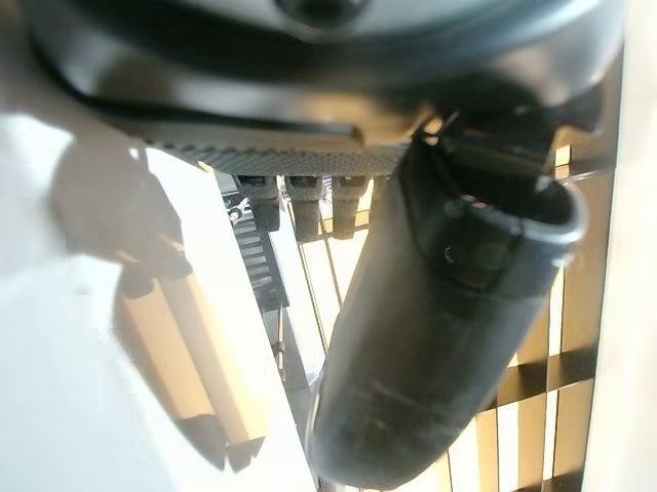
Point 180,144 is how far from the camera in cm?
approximately 6.4 centimeters

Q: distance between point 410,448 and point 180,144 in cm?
approximately 8.2 centimeters

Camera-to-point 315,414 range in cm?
approximately 8.2 centimeters

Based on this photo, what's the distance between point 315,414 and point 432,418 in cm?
approximately 3.2 centimeters

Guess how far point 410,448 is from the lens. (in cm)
approximately 7.0 centimeters

